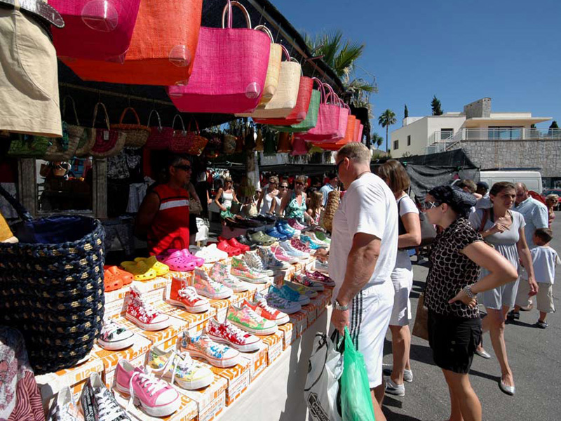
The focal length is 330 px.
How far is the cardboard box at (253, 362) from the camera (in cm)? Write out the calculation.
Opposite edges: (261, 342), (250, 382)
Real size ≈ 24.4 cm
Apparent size = sqrt((261 - 250)^2 + (382 - 342)^2) = 41 px
Distance from the camera = focal length * real size / apparent size = 330 * 24.4 / 41 = 196.4 cm
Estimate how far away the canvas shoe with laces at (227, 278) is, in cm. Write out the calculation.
Opposite edges: (212, 265), (247, 290)
Real size ≈ 34.2 cm
Apparent size = sqrt((247 - 212)^2 + (290 - 265)^2) = 43 px
Distance from the camera = focal length * real size / apparent size = 330 * 34.2 / 43 = 262.5 cm
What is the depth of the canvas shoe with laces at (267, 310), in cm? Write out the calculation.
Opposite edges: (253, 294), (288, 322)
Real size ≈ 32.1 cm
Apparent size = sqrt((288 - 253)^2 + (322 - 294)^2) = 45 px
Distance from the camera = focal length * real size / apparent size = 330 * 32.1 / 45 = 235.4 cm
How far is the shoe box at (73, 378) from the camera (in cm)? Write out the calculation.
Opposite edges: (41, 394), (103, 366)
Real size ≈ 27.6 cm
Apparent size = sqrt((103 - 41)^2 + (394 - 366)^2) = 68 px
Distance from the camera = focal length * real size / apparent size = 330 * 27.6 / 68 = 133.9 cm
